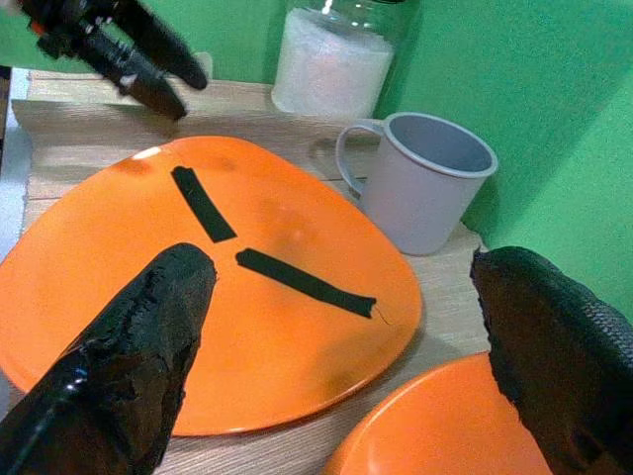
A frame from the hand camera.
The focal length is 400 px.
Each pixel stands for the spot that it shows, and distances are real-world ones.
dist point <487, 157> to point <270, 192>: 16 centimeters
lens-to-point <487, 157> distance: 28 centimeters
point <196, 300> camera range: 9 centimeters
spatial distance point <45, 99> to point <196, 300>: 34 centimeters
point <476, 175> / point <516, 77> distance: 10 centimeters
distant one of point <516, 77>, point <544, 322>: point <516, 77>
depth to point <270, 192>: 29 centimeters
